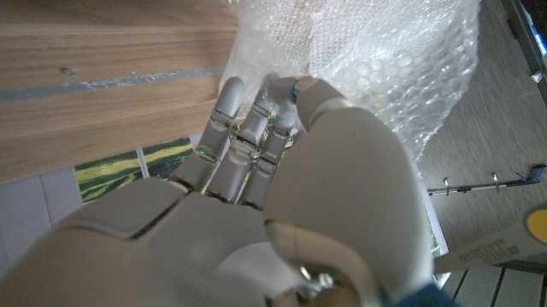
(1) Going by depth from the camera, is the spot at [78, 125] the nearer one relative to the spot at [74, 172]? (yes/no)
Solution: Yes
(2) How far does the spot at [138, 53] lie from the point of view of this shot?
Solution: 20.4 centimetres
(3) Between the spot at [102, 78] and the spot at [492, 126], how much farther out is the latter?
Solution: 113.5 centimetres
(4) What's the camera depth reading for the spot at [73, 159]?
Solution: 36.2 centimetres
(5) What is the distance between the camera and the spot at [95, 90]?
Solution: 22.7 centimetres
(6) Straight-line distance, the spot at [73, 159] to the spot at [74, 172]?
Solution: 4.6 centimetres
